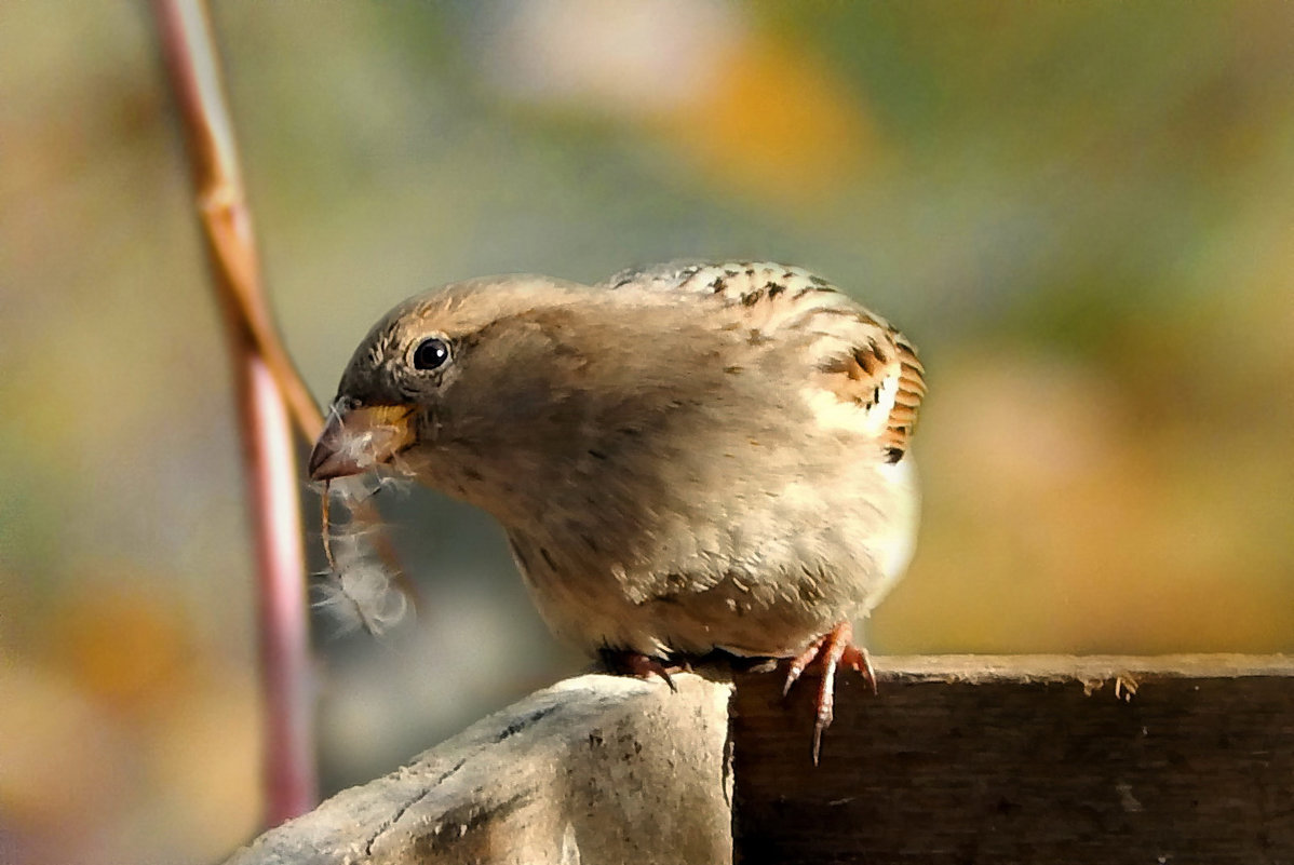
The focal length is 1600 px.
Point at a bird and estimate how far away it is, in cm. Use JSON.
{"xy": [660, 453], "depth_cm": 20.6}
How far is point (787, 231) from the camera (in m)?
0.31
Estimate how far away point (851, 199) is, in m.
0.31
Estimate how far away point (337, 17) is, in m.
0.30
